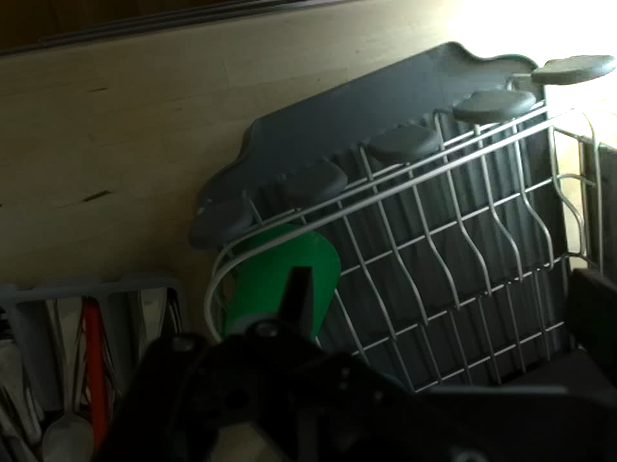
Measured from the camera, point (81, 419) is forty-four centimetres away.
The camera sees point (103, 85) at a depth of thirty-five centimetres.
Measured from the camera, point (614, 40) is forty centimetres away.
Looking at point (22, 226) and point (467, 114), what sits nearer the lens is point (467, 114).
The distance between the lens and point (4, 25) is ninety-two centimetres.
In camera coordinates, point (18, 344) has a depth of thirty-eight centimetres.
